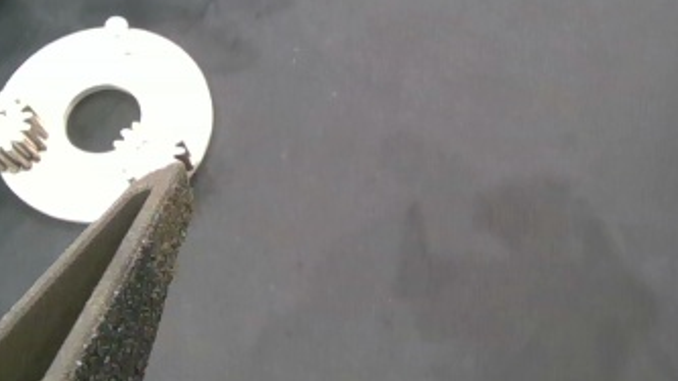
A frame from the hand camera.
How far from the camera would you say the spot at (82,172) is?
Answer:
Approx. 42.0 centimeters.
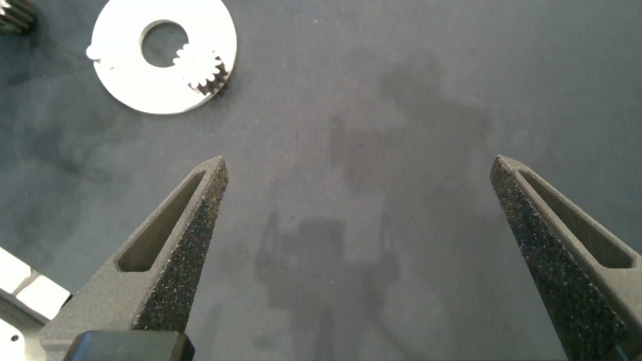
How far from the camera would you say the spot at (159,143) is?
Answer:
Approx. 33.4 centimeters.
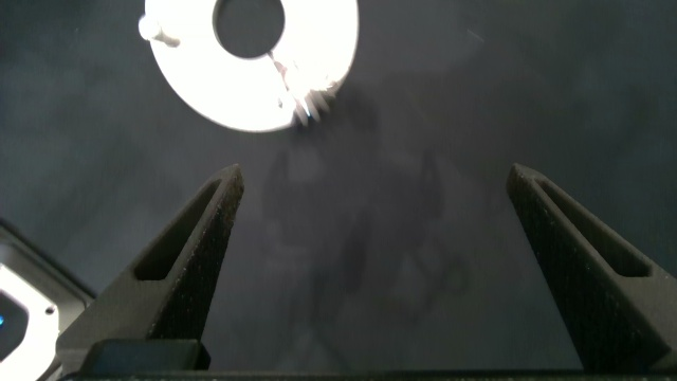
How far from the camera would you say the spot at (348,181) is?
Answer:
Approx. 25.2 centimeters.
